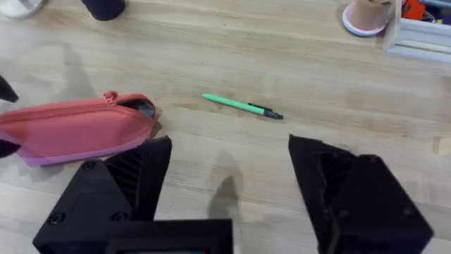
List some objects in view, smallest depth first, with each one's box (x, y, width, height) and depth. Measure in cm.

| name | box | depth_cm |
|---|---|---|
| pink pencil case | [0, 91, 155, 75] | 37.7 |
| green pen | [202, 94, 81, 25] | 44.3 |
| white wooden box | [383, 0, 68, 63] | 46.1 |

